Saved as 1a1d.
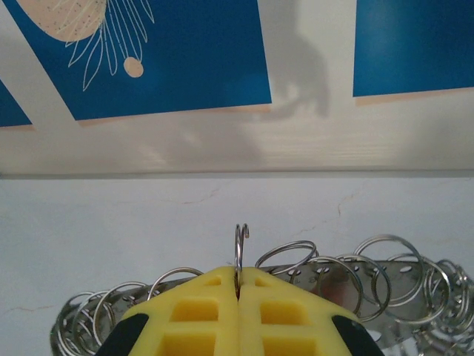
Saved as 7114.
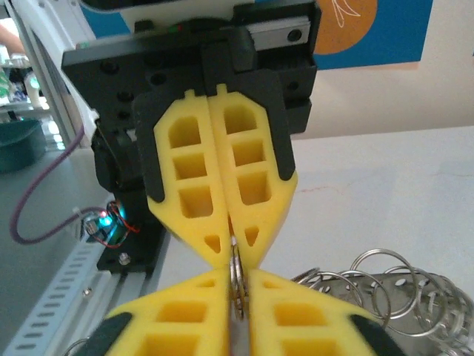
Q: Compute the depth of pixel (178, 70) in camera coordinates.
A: 0.106 meters
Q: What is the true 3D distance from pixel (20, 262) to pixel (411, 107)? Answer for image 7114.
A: 0.782 meters
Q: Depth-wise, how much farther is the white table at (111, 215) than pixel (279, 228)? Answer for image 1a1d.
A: 0.106 meters
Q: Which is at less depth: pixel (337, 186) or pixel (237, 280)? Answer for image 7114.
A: pixel (237, 280)
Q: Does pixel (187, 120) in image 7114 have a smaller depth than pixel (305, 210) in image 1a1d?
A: yes
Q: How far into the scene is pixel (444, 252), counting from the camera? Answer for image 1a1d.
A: 0.354 meters
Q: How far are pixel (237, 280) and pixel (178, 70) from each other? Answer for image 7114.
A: 0.076 meters
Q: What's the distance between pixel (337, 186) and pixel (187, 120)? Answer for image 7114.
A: 0.397 meters
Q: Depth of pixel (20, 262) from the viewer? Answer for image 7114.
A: 0.369 meters
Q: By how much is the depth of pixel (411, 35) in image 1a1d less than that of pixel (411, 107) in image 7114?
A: 0.283 meters
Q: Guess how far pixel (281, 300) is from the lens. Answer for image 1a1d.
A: 0.072 meters
